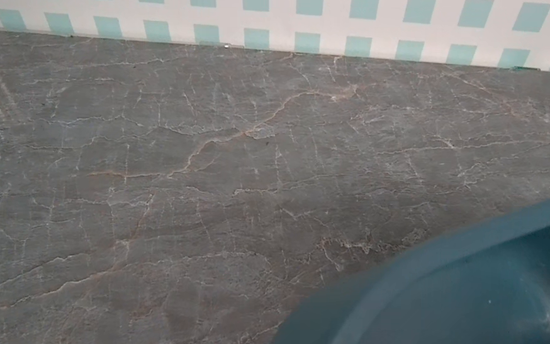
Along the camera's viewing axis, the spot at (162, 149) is 14 in out.
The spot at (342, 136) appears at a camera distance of 15 in.
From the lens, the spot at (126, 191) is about 13 in away.
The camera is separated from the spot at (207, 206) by 13 in.
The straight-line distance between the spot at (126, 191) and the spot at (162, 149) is 2 in.
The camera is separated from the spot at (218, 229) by 12 in.
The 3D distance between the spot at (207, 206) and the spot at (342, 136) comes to 5 in.
